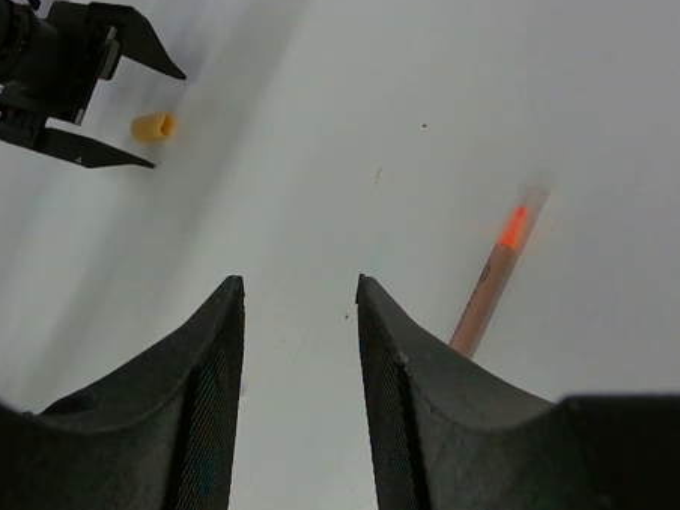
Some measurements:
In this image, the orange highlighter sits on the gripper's right.
